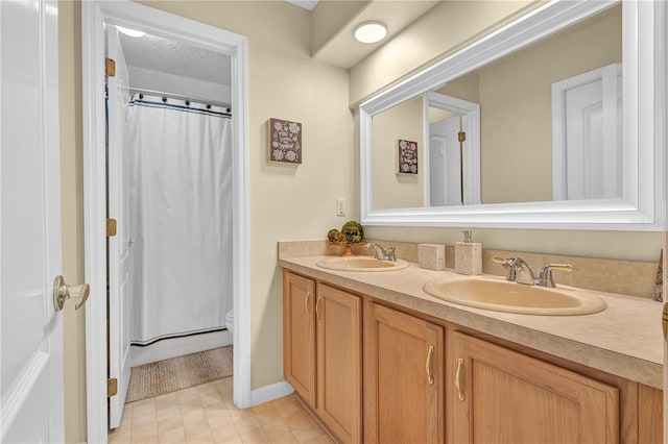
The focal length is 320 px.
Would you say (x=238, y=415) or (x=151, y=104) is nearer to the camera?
(x=238, y=415)

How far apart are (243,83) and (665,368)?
199 cm

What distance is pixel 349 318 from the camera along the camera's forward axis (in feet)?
4.40

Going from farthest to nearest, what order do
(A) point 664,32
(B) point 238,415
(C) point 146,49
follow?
1. (C) point 146,49
2. (B) point 238,415
3. (A) point 664,32

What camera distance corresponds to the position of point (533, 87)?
1271 mm

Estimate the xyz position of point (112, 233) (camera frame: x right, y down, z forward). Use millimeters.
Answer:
(-1091, 59, 1589)

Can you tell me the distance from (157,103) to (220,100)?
23.6 inches

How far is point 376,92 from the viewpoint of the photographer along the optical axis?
2.03 meters

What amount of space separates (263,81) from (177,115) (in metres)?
1.11

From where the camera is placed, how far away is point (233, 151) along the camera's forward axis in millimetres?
1900

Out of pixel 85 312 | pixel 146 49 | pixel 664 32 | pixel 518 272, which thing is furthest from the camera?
pixel 146 49

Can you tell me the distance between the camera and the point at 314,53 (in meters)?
2.08

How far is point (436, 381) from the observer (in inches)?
37.7

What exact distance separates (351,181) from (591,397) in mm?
1801

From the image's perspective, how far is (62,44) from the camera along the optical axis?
1.43 meters

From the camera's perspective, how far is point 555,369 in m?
0.69

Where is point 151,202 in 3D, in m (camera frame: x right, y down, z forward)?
(-1.45, -0.15, 2.57)

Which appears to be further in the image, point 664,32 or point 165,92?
point 165,92

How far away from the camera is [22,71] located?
1.65 feet

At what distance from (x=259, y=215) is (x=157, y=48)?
1558 millimetres

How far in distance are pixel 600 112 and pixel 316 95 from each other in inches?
60.4

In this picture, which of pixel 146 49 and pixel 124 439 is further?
pixel 146 49

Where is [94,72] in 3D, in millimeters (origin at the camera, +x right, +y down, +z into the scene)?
(-1095, -684, 1477)
